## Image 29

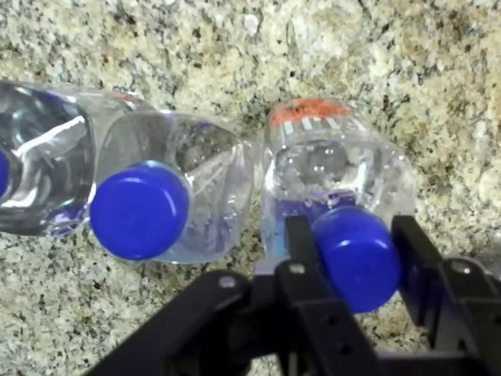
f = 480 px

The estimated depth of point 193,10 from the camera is 317 millimetres.
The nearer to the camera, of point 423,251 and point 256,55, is point 423,251.
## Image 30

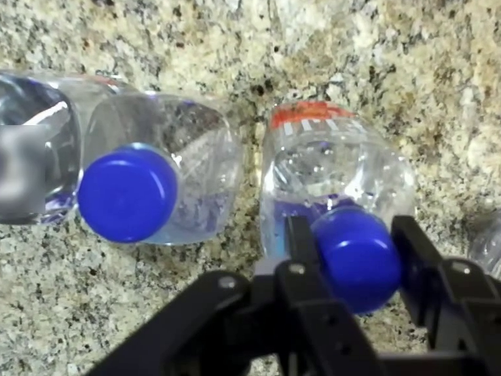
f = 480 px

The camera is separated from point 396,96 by 320 millimetres.
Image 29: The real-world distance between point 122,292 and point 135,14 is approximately 193 millimetres.
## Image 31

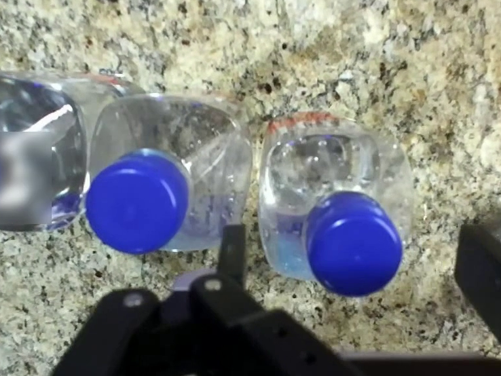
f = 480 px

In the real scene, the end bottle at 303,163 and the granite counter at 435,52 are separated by 172 millimetres, point to point.
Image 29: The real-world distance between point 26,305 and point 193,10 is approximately 243 millimetres.
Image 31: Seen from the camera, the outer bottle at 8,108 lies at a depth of 176 millimetres.
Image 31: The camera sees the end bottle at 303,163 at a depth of 187 millimetres.
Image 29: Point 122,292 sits 353 millimetres from the camera.
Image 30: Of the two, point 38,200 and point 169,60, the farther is point 169,60.
